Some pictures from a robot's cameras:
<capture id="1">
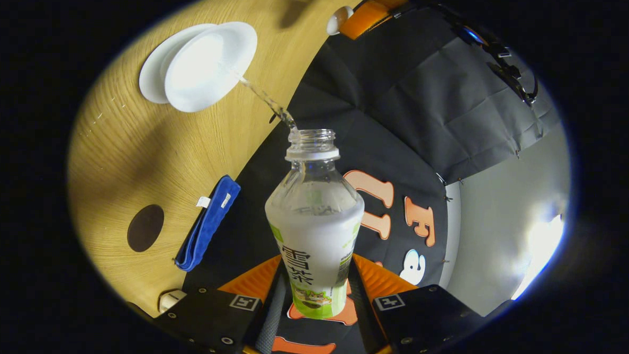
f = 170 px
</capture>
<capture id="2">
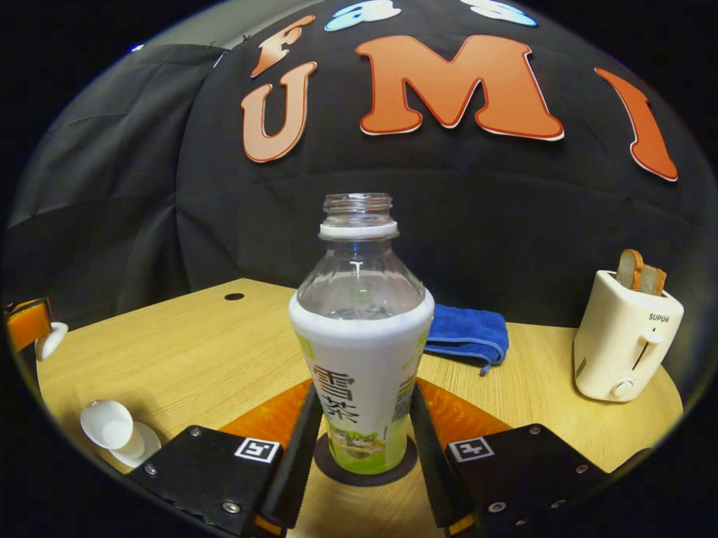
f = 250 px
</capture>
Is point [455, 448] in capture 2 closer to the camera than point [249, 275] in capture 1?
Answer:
Yes
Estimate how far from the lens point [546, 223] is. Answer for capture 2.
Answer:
27.5 centimeters
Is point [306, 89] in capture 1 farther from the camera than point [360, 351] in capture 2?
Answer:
Yes
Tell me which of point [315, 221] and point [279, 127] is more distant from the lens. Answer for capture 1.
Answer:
Point [279, 127]
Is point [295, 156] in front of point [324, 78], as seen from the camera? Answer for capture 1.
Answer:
Yes
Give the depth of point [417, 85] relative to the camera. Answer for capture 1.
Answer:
63.7 centimeters
